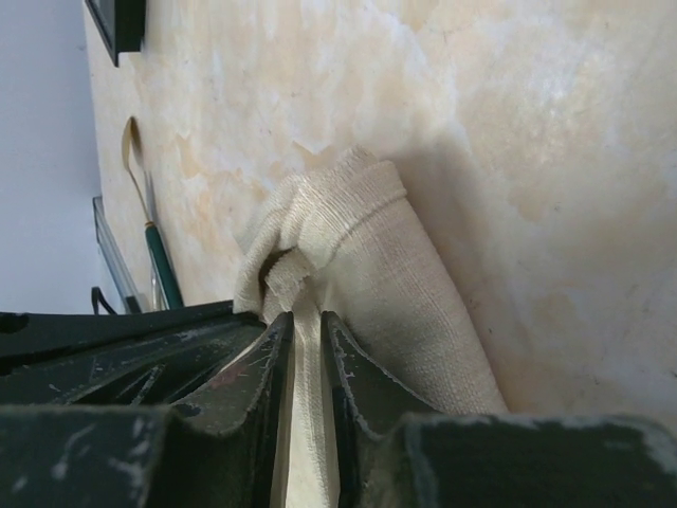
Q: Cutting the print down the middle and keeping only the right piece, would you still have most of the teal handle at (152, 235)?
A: no
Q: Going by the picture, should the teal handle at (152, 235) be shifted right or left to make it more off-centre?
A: left
